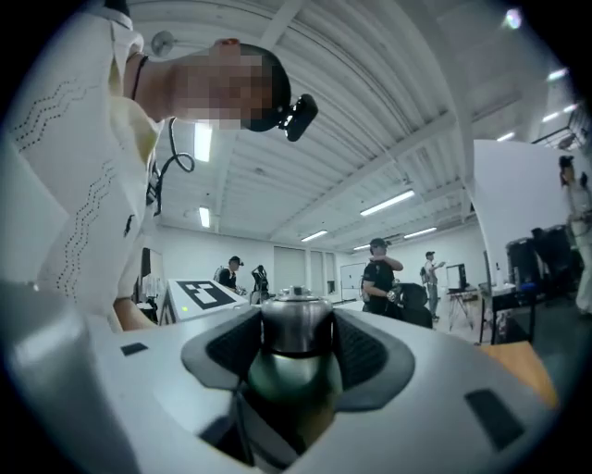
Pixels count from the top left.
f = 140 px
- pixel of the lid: column 297, row 324
